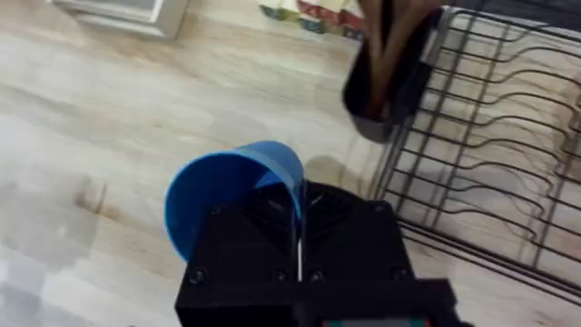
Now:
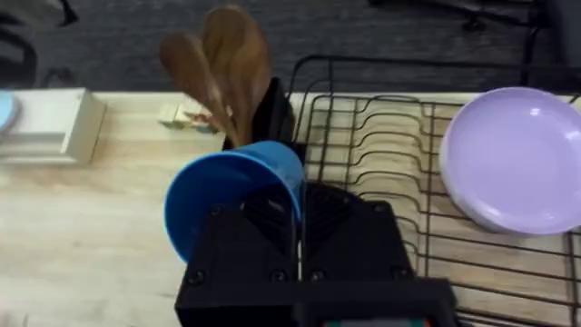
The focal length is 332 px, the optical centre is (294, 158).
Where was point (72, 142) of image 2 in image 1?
[162, 11]
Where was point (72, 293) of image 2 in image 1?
[149, 174]
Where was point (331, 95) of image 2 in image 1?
[475, 13]
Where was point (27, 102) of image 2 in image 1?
out of view
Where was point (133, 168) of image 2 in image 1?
[223, 55]
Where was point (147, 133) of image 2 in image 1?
[242, 17]
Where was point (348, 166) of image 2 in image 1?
[477, 104]
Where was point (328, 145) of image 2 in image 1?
[455, 74]
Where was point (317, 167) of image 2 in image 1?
[436, 98]
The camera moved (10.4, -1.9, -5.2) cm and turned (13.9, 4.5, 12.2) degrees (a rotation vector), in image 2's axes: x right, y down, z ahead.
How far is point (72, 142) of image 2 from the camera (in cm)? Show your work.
Same point in image 1: (162, 11)
Lens distortion: small
Corrected for the turn = (162, 11) rotated by (-13.9, -4.5, -12.2) degrees = (121, 128)
Shift in x = 121 - 72 = 49 px
Pixels from centre = 121 - 294 = -173 px
Depth = (focal length * move right - pixels from centre * move ahead) / shift = (332 * 10.4 - (-173) * (-5.2)) / 49 = (3452.8 - 899.6) / 49 = 2553.2 / 49 = 52.1 cm
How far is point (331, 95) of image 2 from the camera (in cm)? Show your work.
Same point in image 1: (475, 13)
Lens distortion: small
Corrected for the turn = (475, 13) rotated by (-13.9, -4.5, -12.2) degrees = (408, 76)
Shift in x = 408 - 331 = 77 px
Pixels from centre = 408 - 294 = 114 px
Depth = (focal length * move right - pixels from centre * move ahead) / shift = (332 * 10.4 - 114 * (-5.2)) / 77 = (3452.8 - (-592.8)) / 77 = 4045.6 / 77 = 52.5 cm
